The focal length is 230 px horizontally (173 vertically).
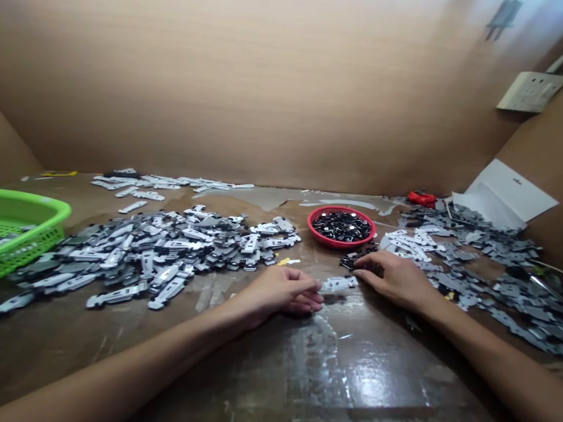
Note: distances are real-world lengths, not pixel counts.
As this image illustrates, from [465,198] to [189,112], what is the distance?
31.14 inches

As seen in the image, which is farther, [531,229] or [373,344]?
[531,229]

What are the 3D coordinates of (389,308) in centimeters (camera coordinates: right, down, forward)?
(16.6, 19.8, 34.6)

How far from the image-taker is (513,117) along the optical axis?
0.468 metres

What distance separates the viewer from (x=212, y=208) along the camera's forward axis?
57.3 cm

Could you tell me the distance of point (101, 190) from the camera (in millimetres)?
618

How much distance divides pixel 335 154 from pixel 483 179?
1.423ft

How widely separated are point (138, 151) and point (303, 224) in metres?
0.530

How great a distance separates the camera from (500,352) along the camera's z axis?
243mm

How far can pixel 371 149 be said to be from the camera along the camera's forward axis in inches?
21.27

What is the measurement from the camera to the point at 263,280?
0.309m

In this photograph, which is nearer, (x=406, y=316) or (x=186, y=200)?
(x=406, y=316)

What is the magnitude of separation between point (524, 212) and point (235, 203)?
0.675m

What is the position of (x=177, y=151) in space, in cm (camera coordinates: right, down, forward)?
(-27.4, -21.3, 65.0)

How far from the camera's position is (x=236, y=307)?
266 millimetres

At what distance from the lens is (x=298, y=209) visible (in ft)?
1.928

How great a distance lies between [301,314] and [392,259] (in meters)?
0.170

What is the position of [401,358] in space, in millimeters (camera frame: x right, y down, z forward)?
(151, 246, 283)

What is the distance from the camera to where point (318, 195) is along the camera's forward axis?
660 millimetres

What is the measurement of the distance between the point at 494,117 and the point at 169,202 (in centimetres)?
81.3

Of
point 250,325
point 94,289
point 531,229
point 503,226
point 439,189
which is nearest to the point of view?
point 250,325

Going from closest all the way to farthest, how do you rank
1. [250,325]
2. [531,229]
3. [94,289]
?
[250,325] → [94,289] → [531,229]

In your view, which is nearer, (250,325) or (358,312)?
(250,325)
